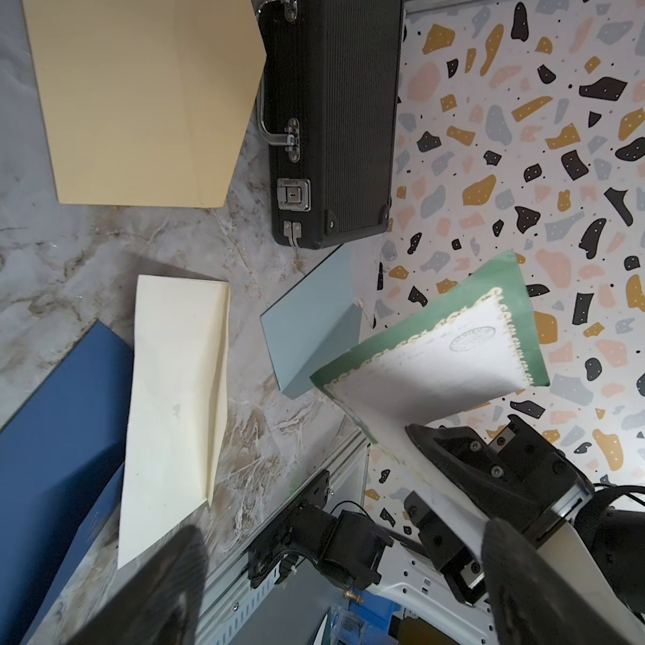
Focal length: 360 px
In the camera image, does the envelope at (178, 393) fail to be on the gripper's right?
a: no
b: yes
b
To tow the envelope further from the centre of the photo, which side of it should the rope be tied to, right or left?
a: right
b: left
b
